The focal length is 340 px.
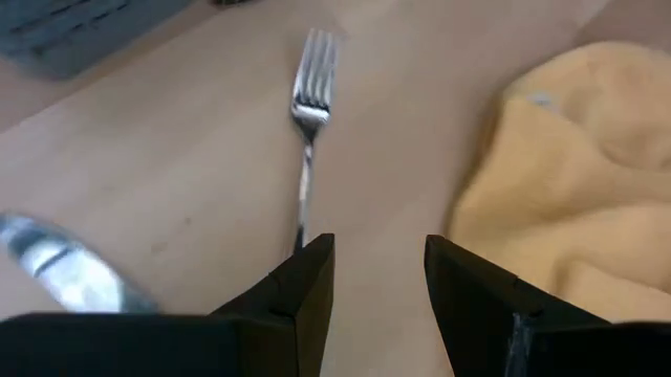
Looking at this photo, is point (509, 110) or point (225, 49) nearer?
point (225, 49)

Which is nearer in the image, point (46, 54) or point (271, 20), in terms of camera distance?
point (46, 54)

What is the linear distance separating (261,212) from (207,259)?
33 millimetres

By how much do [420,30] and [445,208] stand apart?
0.115 metres

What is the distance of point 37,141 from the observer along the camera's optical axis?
14.2 cm

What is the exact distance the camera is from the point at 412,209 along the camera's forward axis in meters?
0.197

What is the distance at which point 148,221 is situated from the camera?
15.1 cm

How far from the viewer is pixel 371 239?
0.610 ft

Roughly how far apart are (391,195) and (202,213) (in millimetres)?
100

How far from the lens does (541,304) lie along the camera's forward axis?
0.062 m

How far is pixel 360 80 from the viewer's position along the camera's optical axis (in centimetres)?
19.7

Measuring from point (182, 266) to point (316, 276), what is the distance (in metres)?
0.103

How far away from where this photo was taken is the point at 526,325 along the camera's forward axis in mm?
55

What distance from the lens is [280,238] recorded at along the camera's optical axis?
170 mm

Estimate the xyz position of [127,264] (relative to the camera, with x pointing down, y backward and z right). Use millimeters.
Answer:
(32, -147, -92)

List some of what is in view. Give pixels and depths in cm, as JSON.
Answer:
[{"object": "fork", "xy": [307, 125], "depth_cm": 18.1}]

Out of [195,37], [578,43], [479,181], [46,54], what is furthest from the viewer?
[578,43]

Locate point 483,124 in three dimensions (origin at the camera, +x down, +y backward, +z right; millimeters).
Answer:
(-45, -223, 96)
